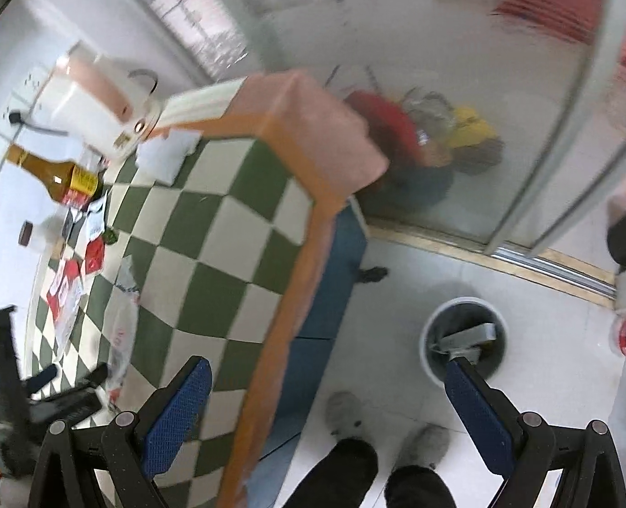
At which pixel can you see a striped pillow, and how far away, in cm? This image doesn't seem to have a striped pillow in it.
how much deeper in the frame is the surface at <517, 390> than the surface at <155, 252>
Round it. Depth-wise, the surface at <517, 390> exceeds the surface at <155, 252> by 41 cm.
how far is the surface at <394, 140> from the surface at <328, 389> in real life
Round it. From the surface at <328, 389> to the surface at <394, 140> it is 81 cm.
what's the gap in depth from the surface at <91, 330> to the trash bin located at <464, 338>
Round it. The trash bin located at <464, 338> sits deeper in the scene than the surface at <91, 330>, by 37 cm.
